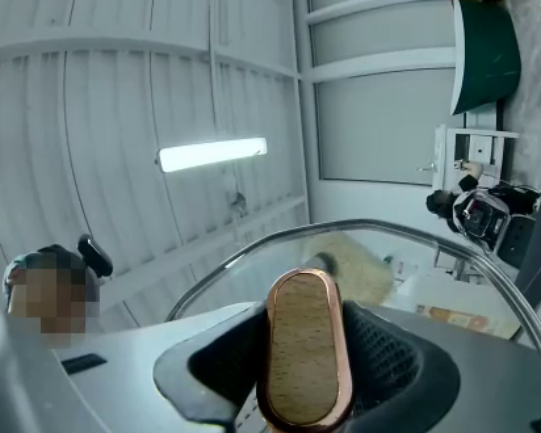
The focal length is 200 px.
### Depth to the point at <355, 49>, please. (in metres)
2.1 m.

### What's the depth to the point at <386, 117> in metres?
2.2 m.

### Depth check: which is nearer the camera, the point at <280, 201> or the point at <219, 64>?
The point at <219, 64>.

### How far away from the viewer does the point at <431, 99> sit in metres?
1.7 m.

